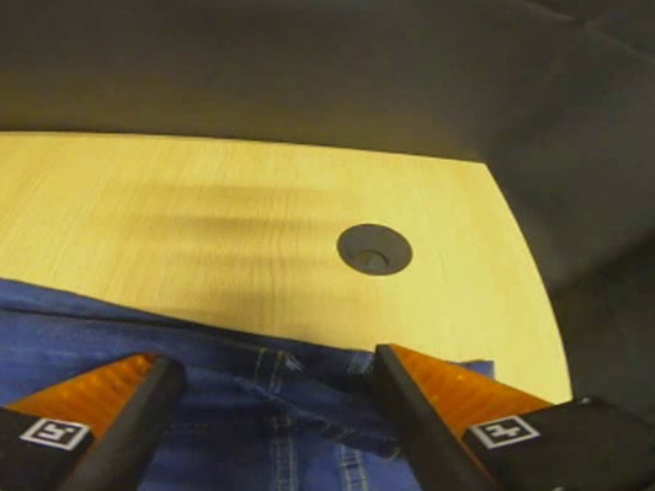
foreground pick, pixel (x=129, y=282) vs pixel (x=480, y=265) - Pixel (x=129, y=282).
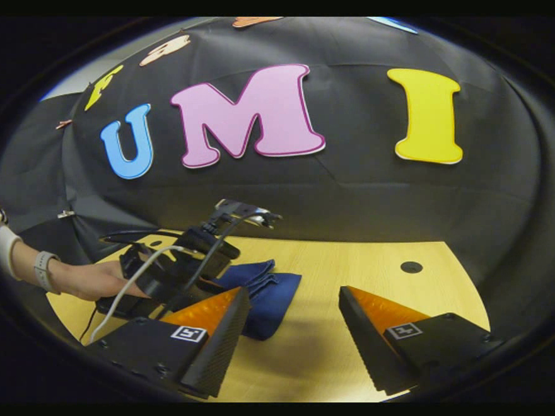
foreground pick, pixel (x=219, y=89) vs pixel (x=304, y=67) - Pixel (x=304, y=67).
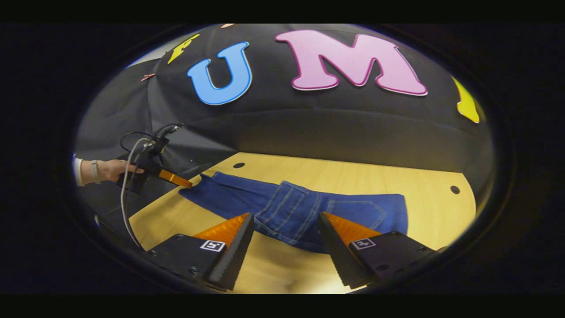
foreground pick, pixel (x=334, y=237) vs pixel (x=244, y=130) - Pixel (x=334, y=237).
